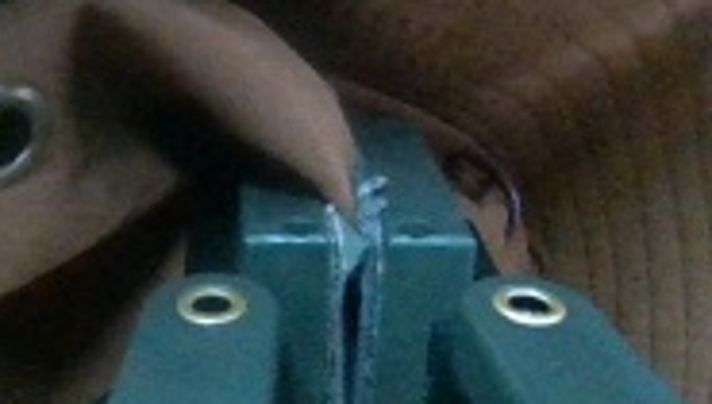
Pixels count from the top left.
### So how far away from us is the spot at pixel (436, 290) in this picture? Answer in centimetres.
roughly 8.8 cm

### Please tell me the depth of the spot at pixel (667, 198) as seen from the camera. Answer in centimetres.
roughly 14.4 cm

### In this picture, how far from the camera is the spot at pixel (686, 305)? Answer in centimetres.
roughly 14.7 cm

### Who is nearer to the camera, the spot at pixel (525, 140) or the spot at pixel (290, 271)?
the spot at pixel (290, 271)

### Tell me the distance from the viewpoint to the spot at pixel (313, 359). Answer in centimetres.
roughly 8.8 cm

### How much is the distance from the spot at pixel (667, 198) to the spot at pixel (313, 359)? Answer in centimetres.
roughly 8.0 cm

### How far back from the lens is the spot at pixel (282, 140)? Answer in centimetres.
roughly 9.3 cm

